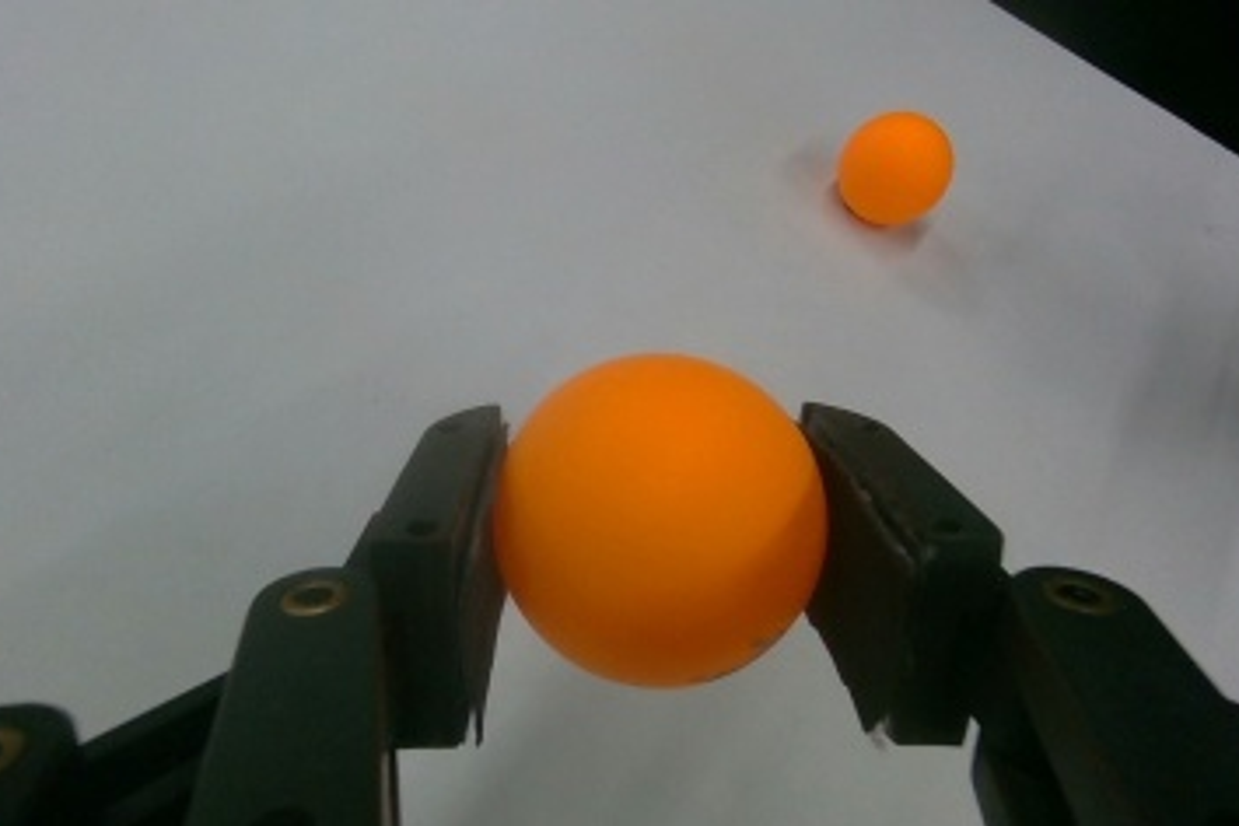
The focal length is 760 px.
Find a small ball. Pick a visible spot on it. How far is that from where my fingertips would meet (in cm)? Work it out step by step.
Where the fingertips would meet: at (642, 470), depth ≈ 11.4 cm
Small ball: at (894, 169), depth ≈ 26.4 cm
Ahead = object depth - fingertip depth = 26.4 - 11.4 = 15.0 cm
Right of the fingertips ≈ 10.1 cm
Down from the fingertips ≈ -9.5 cm
Straight-line distance = √(ahead² + right² + down²) = √(15.0² + 10.1² + (-9.5)²) = 20.4 cm
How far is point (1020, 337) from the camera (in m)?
0.278
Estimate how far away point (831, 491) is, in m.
0.081
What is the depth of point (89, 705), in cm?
14.9
